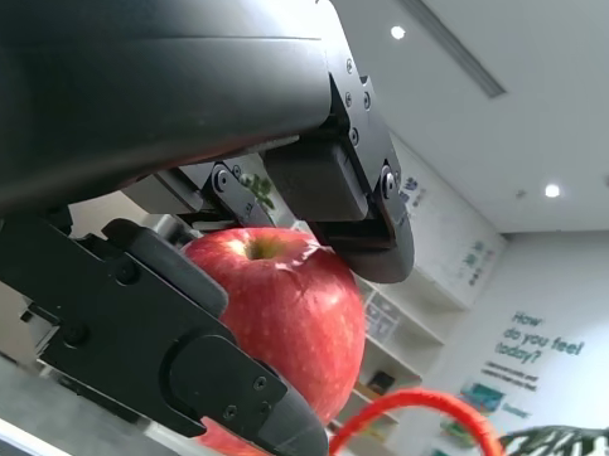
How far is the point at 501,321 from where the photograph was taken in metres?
3.639

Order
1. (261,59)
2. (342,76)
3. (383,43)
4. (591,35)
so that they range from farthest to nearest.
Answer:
(383,43) → (591,35) → (342,76) → (261,59)

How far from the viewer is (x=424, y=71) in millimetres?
3134

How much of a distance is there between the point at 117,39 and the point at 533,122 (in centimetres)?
328.9

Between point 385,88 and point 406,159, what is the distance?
2.172ft

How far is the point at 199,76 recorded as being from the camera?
7.0cm

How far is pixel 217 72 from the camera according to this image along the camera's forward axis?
72 mm

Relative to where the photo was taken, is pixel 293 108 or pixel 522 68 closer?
pixel 293 108

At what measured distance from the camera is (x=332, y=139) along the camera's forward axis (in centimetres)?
12.8

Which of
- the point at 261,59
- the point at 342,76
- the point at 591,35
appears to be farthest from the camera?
the point at 591,35

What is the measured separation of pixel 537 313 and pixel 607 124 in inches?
54.99

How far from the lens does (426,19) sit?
9.041 feet

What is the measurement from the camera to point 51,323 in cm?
8.2

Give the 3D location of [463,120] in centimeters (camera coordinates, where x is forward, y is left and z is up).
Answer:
(329.9, -105.1, 71.2)

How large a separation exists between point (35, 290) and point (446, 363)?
158.12 inches

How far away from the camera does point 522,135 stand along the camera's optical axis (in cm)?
310.9

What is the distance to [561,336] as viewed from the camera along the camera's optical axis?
314.8cm

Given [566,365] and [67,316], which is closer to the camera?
[67,316]

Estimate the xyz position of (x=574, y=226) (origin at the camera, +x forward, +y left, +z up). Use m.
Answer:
(3.583, -1.984, 0.015)

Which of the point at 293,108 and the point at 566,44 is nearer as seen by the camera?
the point at 293,108

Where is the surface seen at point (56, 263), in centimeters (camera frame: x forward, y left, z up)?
(7.9, 3.9, -0.6)

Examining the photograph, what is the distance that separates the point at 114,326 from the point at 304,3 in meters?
0.067

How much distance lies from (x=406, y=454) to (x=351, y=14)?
2985 millimetres
